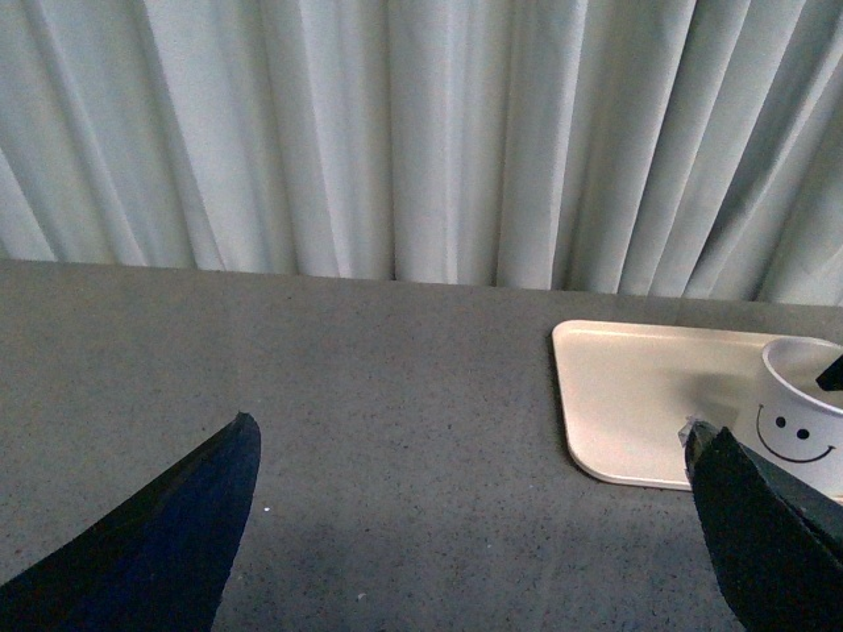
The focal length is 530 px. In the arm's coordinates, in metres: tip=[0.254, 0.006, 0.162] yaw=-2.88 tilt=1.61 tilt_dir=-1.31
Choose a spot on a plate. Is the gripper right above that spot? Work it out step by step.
Plate: pixel (632, 394)
Spot straight below the gripper: below the picture
Error right in the picture ≈ 0.194 m
Error up in the picture ≈ 0.321 m
Picture right, in the arm's axes = (cos(yaw), sin(yaw)) = (cos(-2.88), sin(-2.88)) = (-0.966, -0.259)
Picture up, in the arm's axes = (-sin(yaw), cos(yaw)) = (0.259, -0.966)
Move = error right × picture right + error up × picture up = 0.194 × (-0.966, -0.259) + 0.321 × (0.259, -0.966) = (-0.104, -0.360) m
New position = tip + move = (0.254, 0.006) + (-0.104, -0.360) = (0.150, -0.354) m
Length of the move = √((-0.104)² + (-0.360)²) = 0.375 m
Lined up (within 0.02 m)? 0.375 ≥ 0.02, so no
